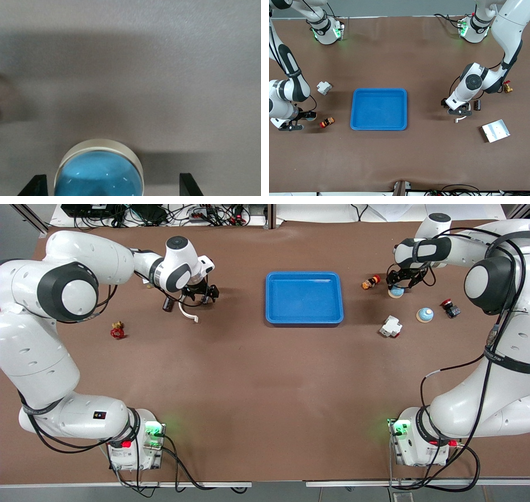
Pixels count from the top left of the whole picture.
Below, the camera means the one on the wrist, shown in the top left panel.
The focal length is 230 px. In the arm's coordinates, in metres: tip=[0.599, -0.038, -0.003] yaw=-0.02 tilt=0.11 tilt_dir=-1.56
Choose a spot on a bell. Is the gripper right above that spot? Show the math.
Bell: pixel (99, 190)
Going straight down, the gripper lands at: (113, 178)
Error right in the image ≈ -0.006 m
Error up in the image ≈ 0.010 m (as if seen from straight overhead; perspective puts the point's pixel below the landing spot)
Image right, in the arm's axes = (cos(yaw), sin(yaw)) = (cos(-0.02), sin(-0.02)) = (1.000, -0.020)
Image up, in the arm's axes = (-sin(yaw), cos(yaw)) = (0.020, 1.000)
Move = error right × image right + error up × image up = -0.006 × (1.000, -0.020) + 0.010 × (0.020, 1.000) = (-0.006, 0.010) m
Target = tip + move = (0.599, -0.038) + (-0.006, 0.010) = (0.593, -0.028) m
Distance to move = √((-0.006)² + 0.010²) = 0.012 m
Lined up (within 0.02 m)? 0.012 < 0.02, so yes
